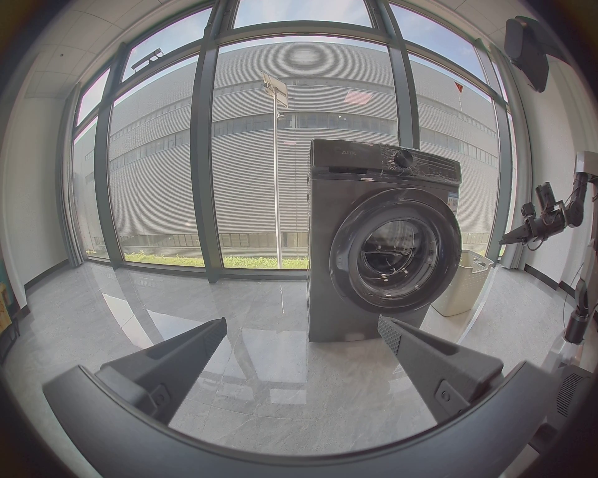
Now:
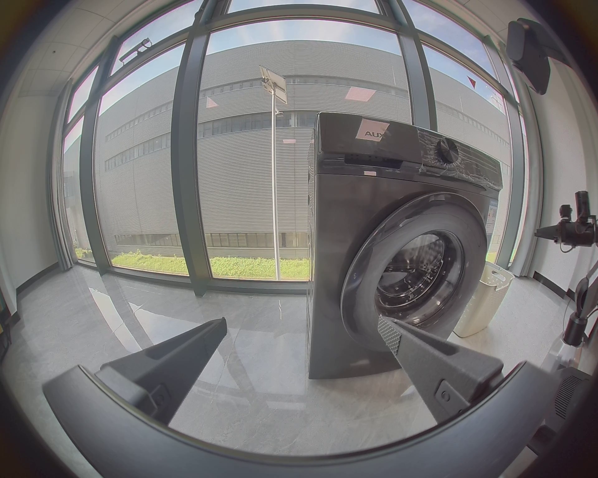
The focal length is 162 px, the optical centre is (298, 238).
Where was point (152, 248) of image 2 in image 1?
[167, 242]
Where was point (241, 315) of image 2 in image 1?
[250, 296]
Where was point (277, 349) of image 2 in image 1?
[282, 321]
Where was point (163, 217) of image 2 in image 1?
[179, 214]
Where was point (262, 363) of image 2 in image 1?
[270, 332]
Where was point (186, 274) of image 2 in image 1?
[200, 264]
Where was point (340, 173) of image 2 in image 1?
[327, 178]
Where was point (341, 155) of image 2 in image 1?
[327, 167]
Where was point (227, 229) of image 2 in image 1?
[238, 223]
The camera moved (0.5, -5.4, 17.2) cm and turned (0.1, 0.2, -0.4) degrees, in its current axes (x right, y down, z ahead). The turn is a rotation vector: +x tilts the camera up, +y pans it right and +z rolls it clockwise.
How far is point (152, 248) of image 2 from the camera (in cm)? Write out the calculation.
Same point in image 1: (167, 242)
Lens distortion: too large to triangulate
Depth by eye: about 106.0 cm
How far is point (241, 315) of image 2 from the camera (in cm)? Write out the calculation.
Same point in image 1: (250, 296)
Lens distortion: too large to triangulate
Depth by eye: about 85.8 cm
